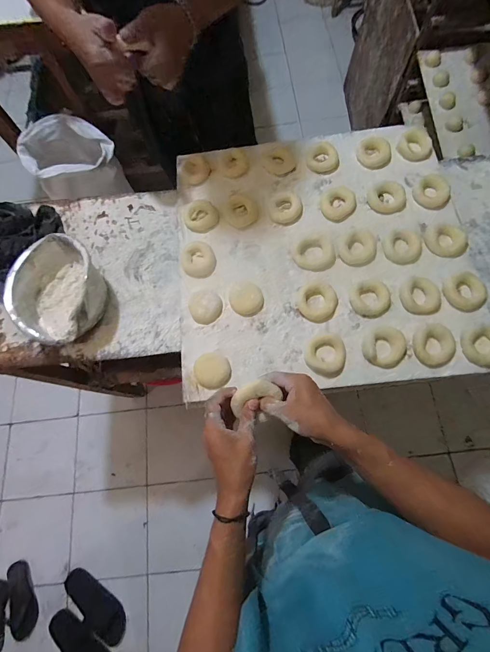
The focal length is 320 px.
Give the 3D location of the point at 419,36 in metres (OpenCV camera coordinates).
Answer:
(0.607, -1.005, 1.102)

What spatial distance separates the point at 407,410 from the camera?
4.204 feet

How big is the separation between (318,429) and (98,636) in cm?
132.1

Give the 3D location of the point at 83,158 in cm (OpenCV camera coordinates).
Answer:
(-67.4, -69.8, 132.3)

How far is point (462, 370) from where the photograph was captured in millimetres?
553

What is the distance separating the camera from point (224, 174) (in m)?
0.71

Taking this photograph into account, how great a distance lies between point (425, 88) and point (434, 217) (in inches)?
30.27

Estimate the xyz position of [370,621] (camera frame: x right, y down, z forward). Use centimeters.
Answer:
(9.2, 21.7, 23.2)

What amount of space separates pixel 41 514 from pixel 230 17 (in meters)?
1.72

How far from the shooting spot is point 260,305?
600 mm

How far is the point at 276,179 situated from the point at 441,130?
2.519 ft

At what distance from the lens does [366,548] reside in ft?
1.04

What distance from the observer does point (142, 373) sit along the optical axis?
917mm

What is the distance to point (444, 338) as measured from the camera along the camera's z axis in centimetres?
55.5

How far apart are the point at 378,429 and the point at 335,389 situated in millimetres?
842

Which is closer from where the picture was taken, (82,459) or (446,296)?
(446,296)

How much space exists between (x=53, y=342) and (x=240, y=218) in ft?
1.40

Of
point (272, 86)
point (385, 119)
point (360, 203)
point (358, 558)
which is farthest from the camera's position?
point (272, 86)

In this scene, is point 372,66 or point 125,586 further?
point 372,66

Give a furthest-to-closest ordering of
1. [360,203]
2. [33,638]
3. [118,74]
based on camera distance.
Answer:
[33,638] → [360,203] → [118,74]

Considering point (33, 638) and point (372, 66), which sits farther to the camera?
point (372, 66)

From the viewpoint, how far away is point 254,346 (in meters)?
0.59

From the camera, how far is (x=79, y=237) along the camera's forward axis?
703 mm
